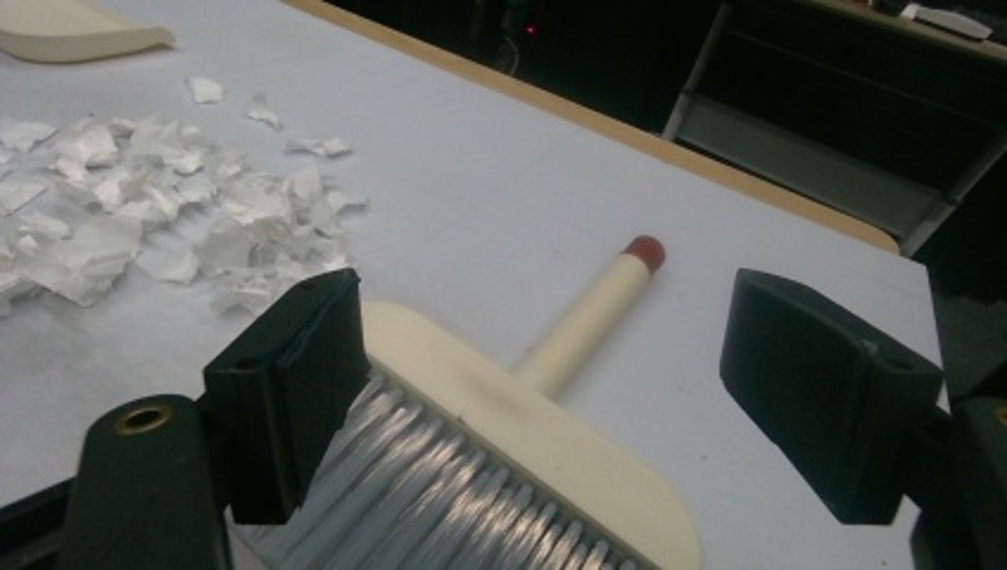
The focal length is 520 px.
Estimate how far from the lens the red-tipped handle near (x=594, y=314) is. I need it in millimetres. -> 262 millimetres
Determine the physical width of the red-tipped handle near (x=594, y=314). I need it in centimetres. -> 2.2 centimetres
